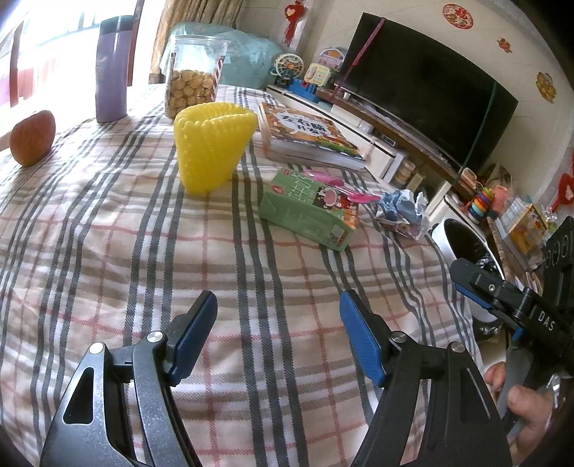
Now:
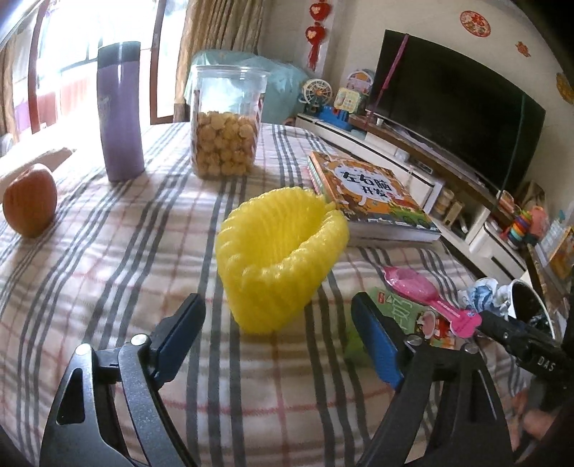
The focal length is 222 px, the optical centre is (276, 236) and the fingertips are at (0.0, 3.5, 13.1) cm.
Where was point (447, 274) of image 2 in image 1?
[368, 190]
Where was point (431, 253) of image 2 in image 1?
[354, 174]
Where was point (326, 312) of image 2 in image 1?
[248, 188]
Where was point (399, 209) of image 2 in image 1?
[327, 142]
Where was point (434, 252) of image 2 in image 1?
[358, 175]
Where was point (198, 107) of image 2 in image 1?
[173, 66]
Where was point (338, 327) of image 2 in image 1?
[257, 198]
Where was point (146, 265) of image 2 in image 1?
[125, 164]
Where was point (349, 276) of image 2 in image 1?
[271, 171]
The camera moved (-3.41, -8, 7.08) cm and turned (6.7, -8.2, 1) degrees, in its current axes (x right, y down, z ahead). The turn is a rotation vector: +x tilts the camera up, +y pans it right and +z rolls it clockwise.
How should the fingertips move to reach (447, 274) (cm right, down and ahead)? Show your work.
Match in image 1: (368, 190)
Lens distortion: too large to triangulate
Depth ≈ 20.1 cm
Right of the camera ≈ 20.3 cm
Down from the camera ≈ 4.5 cm
From the fingertips = (right, down, depth) − fingertips = (20.3, 4.5, 20.1) − (0.0, 3.5, 13.1) = (20.3, 1.0, 7.0) cm
Between the fingers? no
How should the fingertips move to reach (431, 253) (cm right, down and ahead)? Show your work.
Match in image 1: (354, 174)
Lens distortion: too large to triangulate
Depth ≈ 22.6 cm
Right of the camera ≈ 19.3 cm
Down from the camera ≈ 2.1 cm
From the fingertips = (right, down, depth) − fingertips = (19.3, 2.1, 22.6) − (0.0, 3.5, 13.1) = (19.3, -1.4, 9.5) cm
Between the fingers? no
